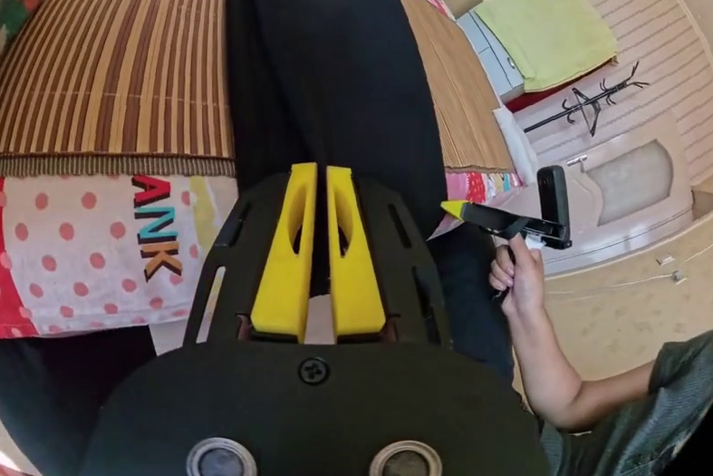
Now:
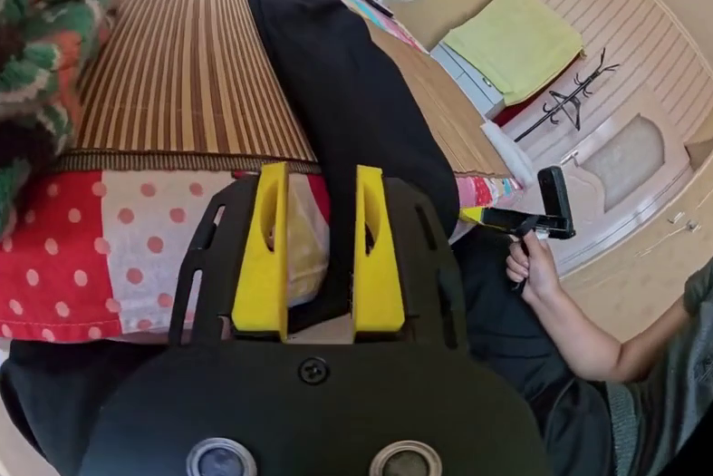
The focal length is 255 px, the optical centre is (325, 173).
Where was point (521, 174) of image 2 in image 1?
[524, 169]
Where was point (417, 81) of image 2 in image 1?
[432, 49]
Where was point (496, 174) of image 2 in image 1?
[496, 168]
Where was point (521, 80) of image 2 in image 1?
[546, 68]
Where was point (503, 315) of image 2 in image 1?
[463, 330]
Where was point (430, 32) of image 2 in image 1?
out of view
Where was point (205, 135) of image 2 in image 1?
[111, 126]
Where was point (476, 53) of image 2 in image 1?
[505, 29]
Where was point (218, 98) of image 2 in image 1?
[142, 71]
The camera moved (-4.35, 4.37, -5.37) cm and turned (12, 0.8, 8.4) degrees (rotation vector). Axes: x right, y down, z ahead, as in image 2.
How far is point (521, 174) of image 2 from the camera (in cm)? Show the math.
Match in image 1: (524, 169)
Lens distortion: too large to triangulate
Depth by eye ~ 86.7 cm
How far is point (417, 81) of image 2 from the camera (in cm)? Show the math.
Match in image 1: (432, 49)
Lens distortion: too large to triangulate
Depth by eye ~ 73.2 cm
